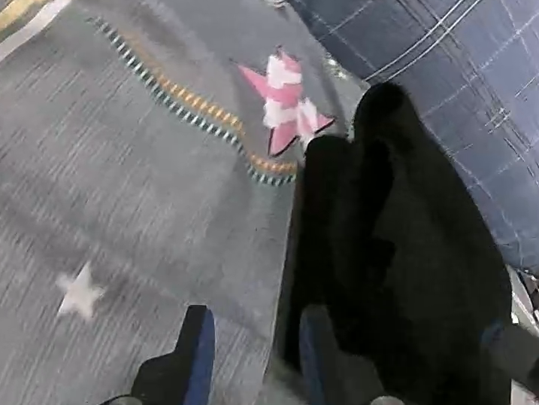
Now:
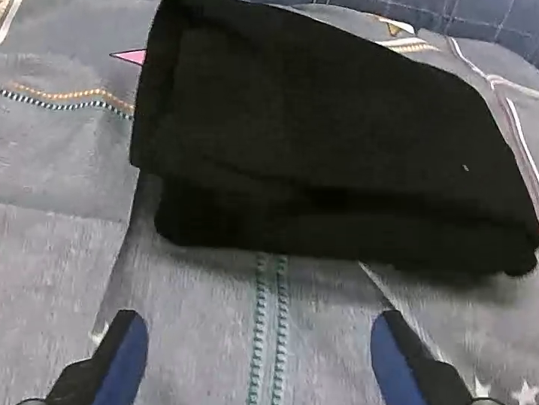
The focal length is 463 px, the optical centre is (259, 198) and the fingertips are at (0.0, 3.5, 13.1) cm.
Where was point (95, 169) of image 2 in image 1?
[221, 239]
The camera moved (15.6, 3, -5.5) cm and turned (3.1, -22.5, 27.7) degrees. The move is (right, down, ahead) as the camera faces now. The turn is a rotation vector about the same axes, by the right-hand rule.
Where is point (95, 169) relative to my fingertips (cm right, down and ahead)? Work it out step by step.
Same point in image 1: (221, 239)
Lens distortion: small
With the camera's turn undone = (221, 239) rotated by (-3.1, 22.5, -27.7) degrees = (433, 235)
Shift in x = 433 - 95 = 338 px
Pixels from centre = 433 - 259 = 174 px
Depth = (focal length · move right - pixels from centre · move ahead) / shift = (463 · 15.6 - 174 · (-5.5)) / 338 = (7222.8 - (-957)) / 338 = 8179.8 / 338 = 24.2 cm
Right of the camera ≈ -9.0 cm
Down from the camera ≈ -1.6 cm
From the fingertips = (right, down, depth) - fingertips = (-9.0, -1.6, 24.2) - (0.0, 3.5, 13.1) = (-9.0, -5.1, 11.1) cm
Would closing now pinch that exact spot? no
